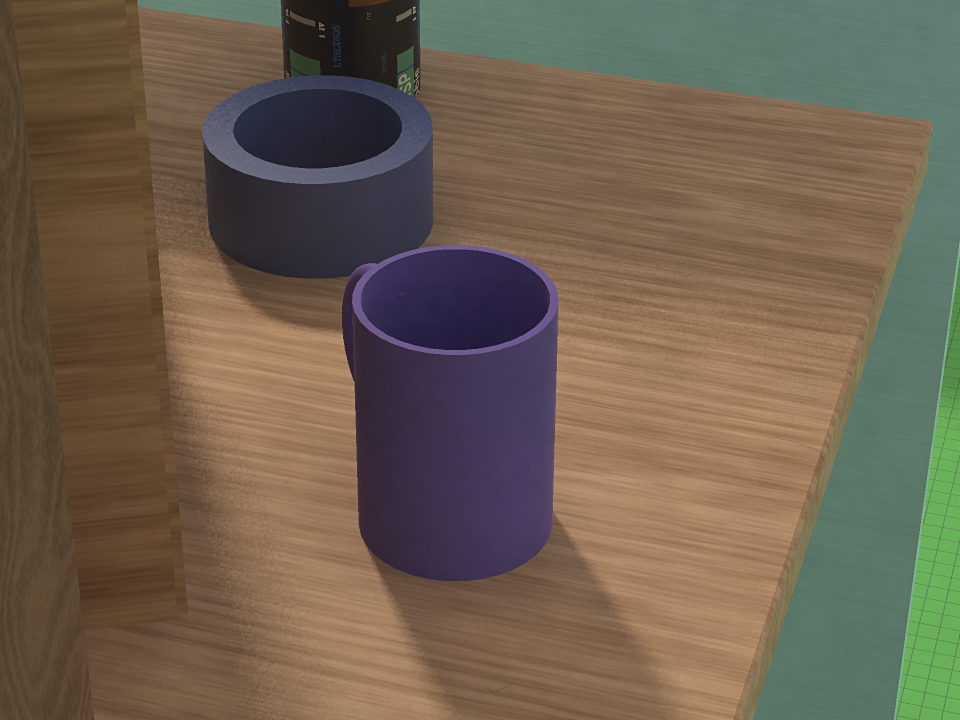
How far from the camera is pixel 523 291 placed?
86.4cm

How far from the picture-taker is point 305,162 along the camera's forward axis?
1.107m

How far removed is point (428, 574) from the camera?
0.863 metres

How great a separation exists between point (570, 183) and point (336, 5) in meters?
0.141

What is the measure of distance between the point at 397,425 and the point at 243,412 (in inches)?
5.44

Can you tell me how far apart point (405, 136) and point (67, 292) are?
1.031 ft

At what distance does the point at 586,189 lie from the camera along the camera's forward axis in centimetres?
110.7

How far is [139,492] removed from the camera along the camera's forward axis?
0.810 meters

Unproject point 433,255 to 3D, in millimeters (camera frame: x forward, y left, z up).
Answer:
(867, 17, 39)

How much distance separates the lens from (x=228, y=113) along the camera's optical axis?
41.97 inches

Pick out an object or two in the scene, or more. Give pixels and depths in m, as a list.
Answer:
- mug (453,410): 0.821 m

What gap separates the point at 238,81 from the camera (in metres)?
1.198

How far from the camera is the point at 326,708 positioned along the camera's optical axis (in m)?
0.805

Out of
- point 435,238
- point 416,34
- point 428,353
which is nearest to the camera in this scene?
point 428,353

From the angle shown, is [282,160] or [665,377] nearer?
[665,377]

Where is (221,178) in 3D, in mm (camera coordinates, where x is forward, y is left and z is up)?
(1034, 114, 80)

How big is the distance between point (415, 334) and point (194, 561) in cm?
11.8

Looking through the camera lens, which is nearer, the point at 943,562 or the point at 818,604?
the point at 818,604
